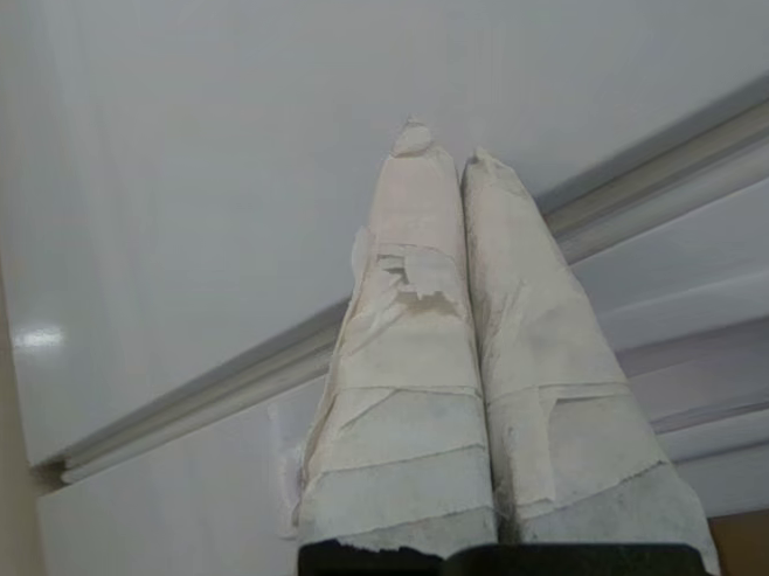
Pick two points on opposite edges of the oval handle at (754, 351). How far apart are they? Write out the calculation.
Actual size ≈ 1.4 cm
Edge pixels: (747, 320), (768, 408)
Size in the image = √((768 − 747)² + (408 − 320)²) = 90 px
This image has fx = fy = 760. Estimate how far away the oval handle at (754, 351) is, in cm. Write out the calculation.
Distance = focal length × actual size / size in the image = 760 × 1.4 / 90 = 11.8 cm
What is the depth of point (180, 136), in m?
0.220
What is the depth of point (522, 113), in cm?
14.8
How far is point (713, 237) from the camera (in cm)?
12.4
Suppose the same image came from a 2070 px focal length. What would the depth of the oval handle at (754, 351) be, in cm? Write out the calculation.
Distance = focal length × actual size / size in the image = 2070 × 1.4 / 90 = 32.2 cm
